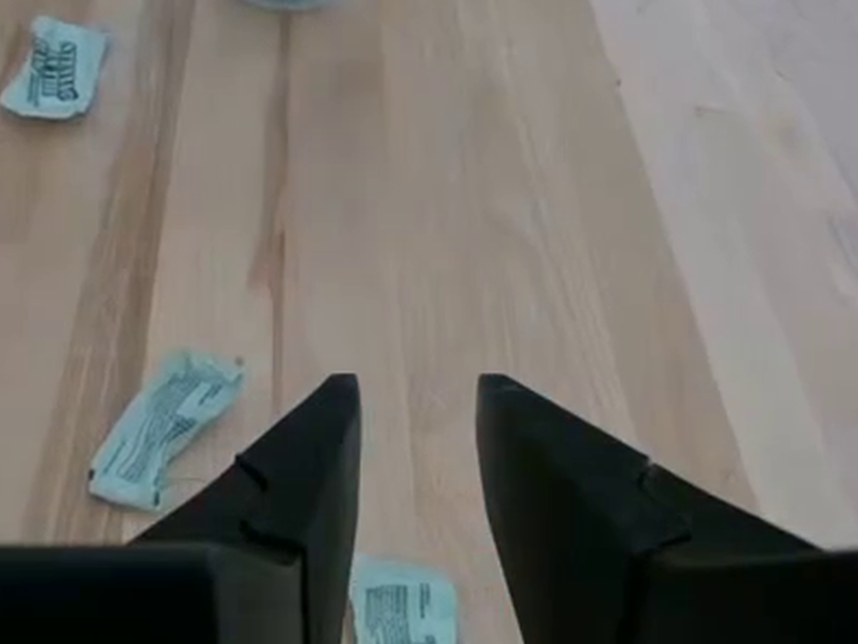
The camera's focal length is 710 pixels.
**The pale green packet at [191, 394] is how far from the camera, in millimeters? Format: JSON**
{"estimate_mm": 227}

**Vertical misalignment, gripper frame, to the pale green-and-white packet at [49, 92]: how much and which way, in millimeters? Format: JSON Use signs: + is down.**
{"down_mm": -28}

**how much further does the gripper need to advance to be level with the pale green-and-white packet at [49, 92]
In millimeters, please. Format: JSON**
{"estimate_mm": 199}

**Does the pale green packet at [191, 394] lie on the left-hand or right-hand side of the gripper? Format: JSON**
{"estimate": "left"}

